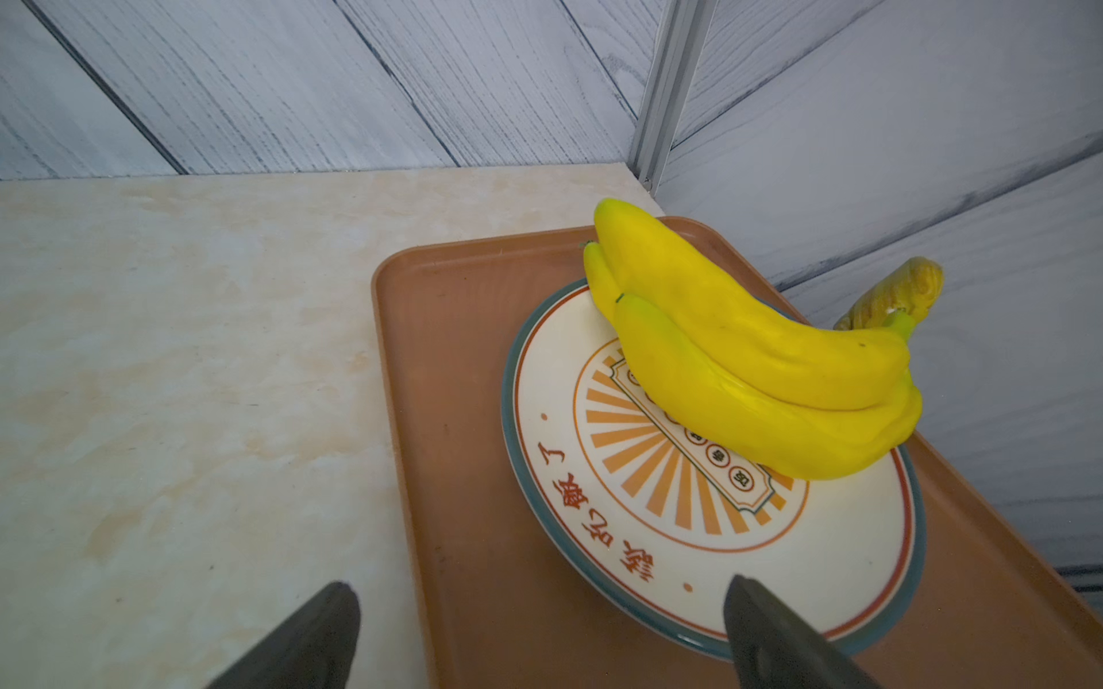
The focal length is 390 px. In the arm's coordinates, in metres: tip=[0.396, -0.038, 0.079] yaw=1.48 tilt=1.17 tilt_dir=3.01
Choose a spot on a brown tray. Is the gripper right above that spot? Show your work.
Brown tray: at (519, 625)
Where the gripper would land: (529, 623)
Gap right in the picture ≈ -0.004 m
Gap up in the picture ≈ 0.000 m
Picture right, in the arm's axes = (cos(yaw), sin(yaw)) = (cos(1.48), sin(1.48)) = (0.091, 0.996)
Picture up, in the arm's axes = (-sin(yaw), cos(yaw)) = (-0.996, 0.091)
Move = gap right × picture right + gap up × picture up = -0.004 × (0.091, 0.996) + 0.000 × (-0.996, 0.091) = (0.000, -0.004) m
New position = tip + move = (0.396, -0.038) + (0.000, -0.004) = (0.396, -0.042) m
Distance to move = √(0.000² + (-0.004)²) = 0.004 m
Lined up (within 0.02 m)? 0.004 < 0.02, so yes
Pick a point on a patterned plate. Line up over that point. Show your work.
Patterned plate: at (660, 513)
Where the gripper would land: (529, 623)
Gap right in the picture ≈ 0.054 m
Gap up in the picture ≈ 0.038 m
Picture right, in the arm's axes = (cos(yaw), sin(yaw)) = (cos(1.48), sin(1.48)) = (0.091, 0.996)
Picture up, in the arm's axes = (-sin(yaw), cos(yaw)) = (-0.996, 0.091)
Move = gap right × picture right + gap up × picture up = 0.054 × (0.091, 0.996) + 0.038 × (-0.996, 0.091) = (-0.033, 0.057) m
New position = tip + move = (0.396, -0.038) + (-0.033, 0.057) = (0.363, 0.019) m
Distance to move = √((-0.033)² + 0.057²) = 0.066 m
Already lined up (within 0.02 m)? 0.066 ≥ 0.02, so no
